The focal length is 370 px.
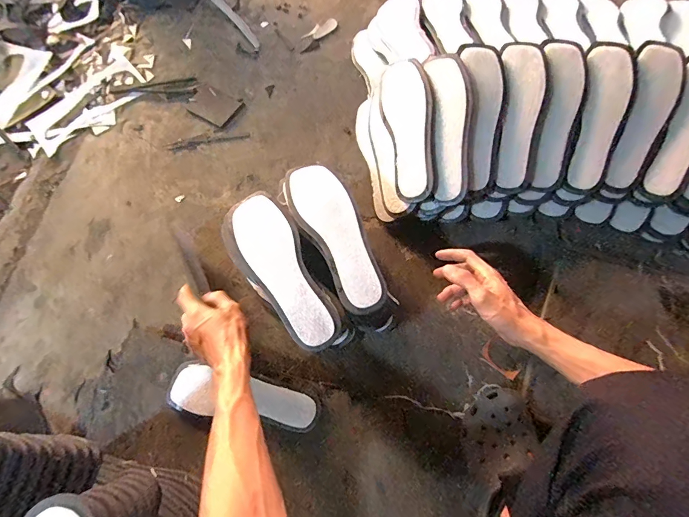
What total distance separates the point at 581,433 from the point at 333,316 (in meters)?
0.40

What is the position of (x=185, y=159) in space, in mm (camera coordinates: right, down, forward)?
(-320, -200, 750)

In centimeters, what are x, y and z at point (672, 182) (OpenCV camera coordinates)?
(54.3, -12.6, 61.9)

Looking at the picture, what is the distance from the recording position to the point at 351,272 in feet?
1.67

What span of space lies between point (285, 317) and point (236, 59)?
63.6 cm

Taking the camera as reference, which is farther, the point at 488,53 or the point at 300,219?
the point at 488,53

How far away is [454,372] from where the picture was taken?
0.62m

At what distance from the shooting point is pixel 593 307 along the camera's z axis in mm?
658

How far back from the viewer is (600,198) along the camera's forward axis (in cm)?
64.4

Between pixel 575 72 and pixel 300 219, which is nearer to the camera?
pixel 300 219

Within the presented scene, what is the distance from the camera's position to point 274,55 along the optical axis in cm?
82.5

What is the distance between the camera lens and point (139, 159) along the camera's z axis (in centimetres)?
75.2

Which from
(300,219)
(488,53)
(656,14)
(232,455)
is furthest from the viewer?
(656,14)

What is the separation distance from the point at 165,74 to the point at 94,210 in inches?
13.52

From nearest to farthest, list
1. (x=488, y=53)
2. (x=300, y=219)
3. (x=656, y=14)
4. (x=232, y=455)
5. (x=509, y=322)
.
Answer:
1. (x=232, y=455)
2. (x=509, y=322)
3. (x=300, y=219)
4. (x=488, y=53)
5. (x=656, y=14)

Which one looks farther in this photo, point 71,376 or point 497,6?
point 497,6

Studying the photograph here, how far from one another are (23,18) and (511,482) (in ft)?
4.42

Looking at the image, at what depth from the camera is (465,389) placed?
606 mm

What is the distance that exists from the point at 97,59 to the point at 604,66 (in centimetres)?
101.0

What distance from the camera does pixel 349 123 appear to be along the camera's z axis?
0.76 metres

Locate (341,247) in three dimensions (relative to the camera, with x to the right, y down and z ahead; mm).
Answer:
(-5, -16, 519)

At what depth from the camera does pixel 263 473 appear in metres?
0.38

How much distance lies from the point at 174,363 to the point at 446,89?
2.051 feet
